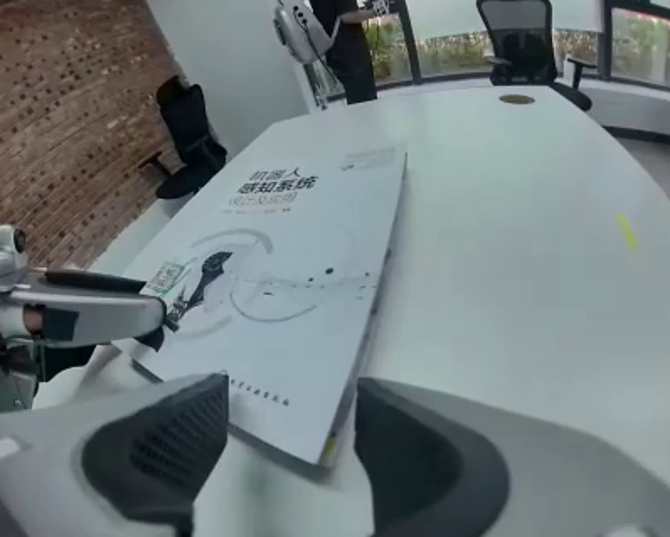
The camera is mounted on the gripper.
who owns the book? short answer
can't tell from the photo
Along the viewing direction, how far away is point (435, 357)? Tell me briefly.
I'd say 11.5 centimeters.
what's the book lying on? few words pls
a white tabletop
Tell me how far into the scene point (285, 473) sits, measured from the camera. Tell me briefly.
9.3 centimeters from the camera.
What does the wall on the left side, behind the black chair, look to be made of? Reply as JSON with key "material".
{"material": "brick"}
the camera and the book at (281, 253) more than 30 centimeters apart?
no
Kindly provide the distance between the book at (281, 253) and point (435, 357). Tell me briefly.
Close to 11.8 centimeters.
